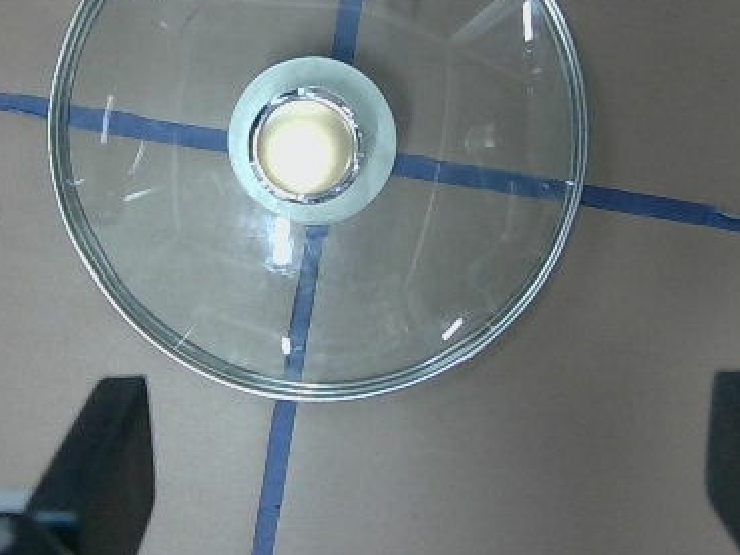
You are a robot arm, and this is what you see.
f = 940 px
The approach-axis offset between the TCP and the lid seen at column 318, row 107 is 8.1 inches.
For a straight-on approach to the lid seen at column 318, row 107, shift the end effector 1.3 inches to the left and 0.9 inches up.
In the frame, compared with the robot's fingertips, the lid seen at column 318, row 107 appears higher.
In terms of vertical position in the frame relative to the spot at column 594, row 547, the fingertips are further up.
